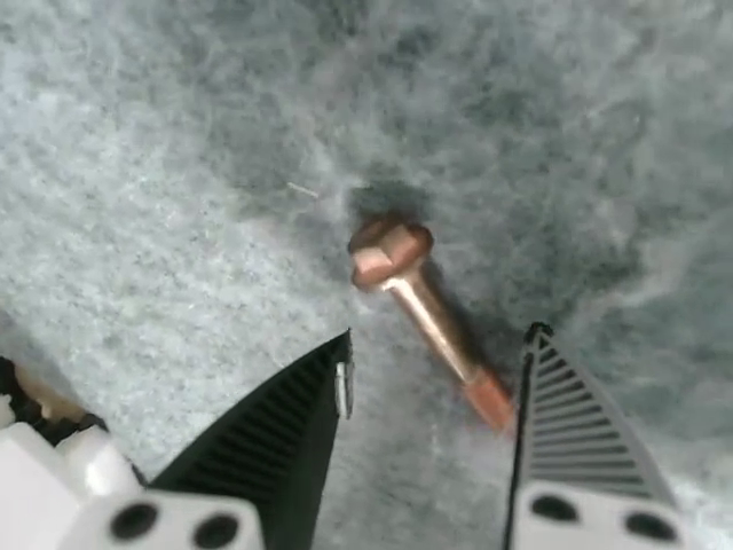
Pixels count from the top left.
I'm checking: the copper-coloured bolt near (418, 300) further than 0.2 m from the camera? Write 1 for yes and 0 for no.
0

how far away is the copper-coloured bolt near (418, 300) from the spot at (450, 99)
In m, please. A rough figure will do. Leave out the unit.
0.04

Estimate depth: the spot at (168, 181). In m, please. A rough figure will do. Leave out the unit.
0.13

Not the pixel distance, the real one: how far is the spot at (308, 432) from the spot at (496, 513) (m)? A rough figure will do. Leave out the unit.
0.09

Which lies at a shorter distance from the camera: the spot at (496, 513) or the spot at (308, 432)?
spot at (308, 432)

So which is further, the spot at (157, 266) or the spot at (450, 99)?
spot at (157, 266)

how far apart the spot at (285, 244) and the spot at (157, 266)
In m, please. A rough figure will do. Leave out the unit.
0.04

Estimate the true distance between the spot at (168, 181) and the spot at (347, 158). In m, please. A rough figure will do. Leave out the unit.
0.05

